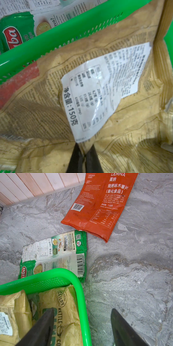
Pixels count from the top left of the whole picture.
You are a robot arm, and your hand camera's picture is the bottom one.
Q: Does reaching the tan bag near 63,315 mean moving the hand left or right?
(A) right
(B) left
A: B
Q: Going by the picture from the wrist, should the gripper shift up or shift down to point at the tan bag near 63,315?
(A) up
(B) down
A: B
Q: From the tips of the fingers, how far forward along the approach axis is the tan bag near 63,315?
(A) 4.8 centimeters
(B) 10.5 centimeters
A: B
